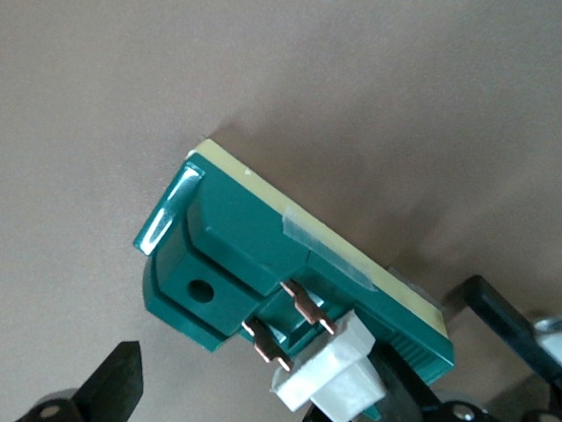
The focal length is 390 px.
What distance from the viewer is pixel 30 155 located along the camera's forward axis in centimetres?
16.2

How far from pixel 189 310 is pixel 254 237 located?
0.031 m

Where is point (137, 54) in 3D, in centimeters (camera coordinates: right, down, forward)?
(-5.1, -5.6, 13.9)

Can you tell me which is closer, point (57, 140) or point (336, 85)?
point (336, 85)

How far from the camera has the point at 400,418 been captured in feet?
0.376

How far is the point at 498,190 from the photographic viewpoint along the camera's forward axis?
0.138m

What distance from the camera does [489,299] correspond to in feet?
0.478

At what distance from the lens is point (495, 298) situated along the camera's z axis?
0.485 ft

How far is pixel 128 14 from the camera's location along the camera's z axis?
13.4 cm

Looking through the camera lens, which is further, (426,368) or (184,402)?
(184,402)

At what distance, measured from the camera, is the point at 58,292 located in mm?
189

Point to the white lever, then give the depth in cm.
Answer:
[337,374], 11.9 cm

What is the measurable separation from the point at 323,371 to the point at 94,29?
5.47 inches

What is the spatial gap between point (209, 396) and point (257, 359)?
0.038m

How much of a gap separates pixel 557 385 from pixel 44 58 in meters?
0.229

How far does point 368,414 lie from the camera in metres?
0.147

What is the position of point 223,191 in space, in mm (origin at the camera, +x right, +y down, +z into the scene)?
(-18, -6, 126)

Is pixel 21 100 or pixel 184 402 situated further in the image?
pixel 184 402
